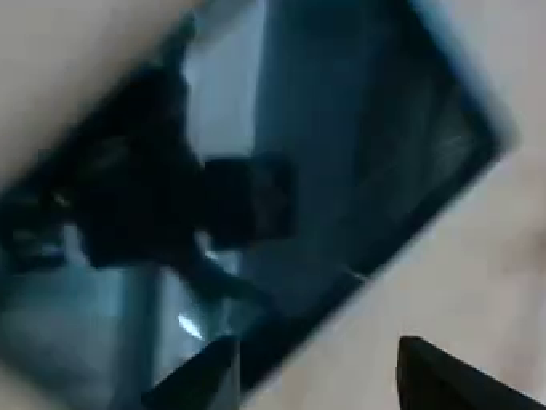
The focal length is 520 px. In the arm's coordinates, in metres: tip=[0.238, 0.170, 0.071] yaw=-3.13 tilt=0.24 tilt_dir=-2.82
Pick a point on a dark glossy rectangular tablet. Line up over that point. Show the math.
Dark glossy rectangular tablet: pixel (234, 191)
Where the gripper would land: (258, 258)
Gap right in the picture ≈ -0.008 m
Gap up in the picture ≈ 0.025 m
Picture right, in the arm's axes = (cos(yaw), sin(yaw)) = (cos(-3.13), sin(-3.13)) = (-1.000, -0.012)
Picture up, in the arm's axes = (-sin(yaw), cos(yaw)) = (0.012, -1.000)
Move = gap right * picture right + gap up * picture up = -0.008 * (-1.000, -0.012) + 0.025 * (0.012, -1.000) = (0.008, -0.025) m
New position = tip + move = (0.238, 0.170) + (0.008, -0.025) = (0.246, 0.145) m
Length of the move = sqrt(0.008^2 + (-0.025)^2) = 0.026 m
Lined up already (within 0.02 m)? 0.026 >= 0.02, so no
